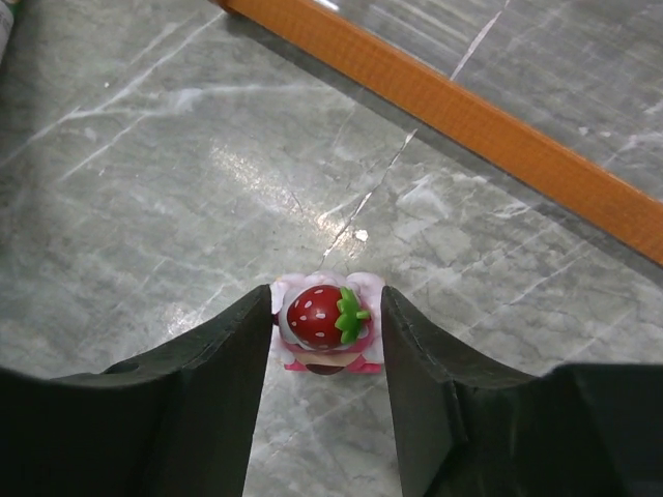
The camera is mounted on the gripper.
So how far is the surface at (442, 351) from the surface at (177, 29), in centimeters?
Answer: 23.0
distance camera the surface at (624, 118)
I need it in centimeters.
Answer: 19.9
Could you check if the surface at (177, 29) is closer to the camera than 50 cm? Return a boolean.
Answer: True
